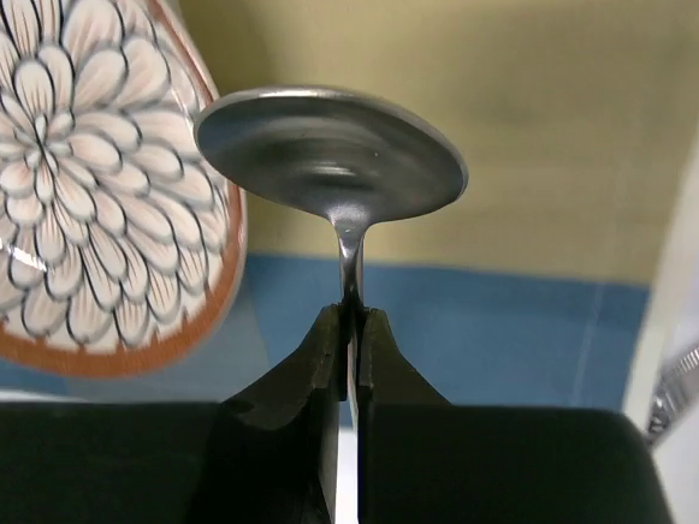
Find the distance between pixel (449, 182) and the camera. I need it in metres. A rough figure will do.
Approx. 0.11 m
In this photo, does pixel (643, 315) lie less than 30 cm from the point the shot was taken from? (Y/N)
Y
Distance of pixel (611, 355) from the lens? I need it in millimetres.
Approx. 205 mm
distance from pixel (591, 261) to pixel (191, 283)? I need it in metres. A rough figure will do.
Approx. 0.17 m
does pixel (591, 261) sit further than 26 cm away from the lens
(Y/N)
N
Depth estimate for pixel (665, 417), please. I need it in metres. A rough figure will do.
Approx. 0.22 m
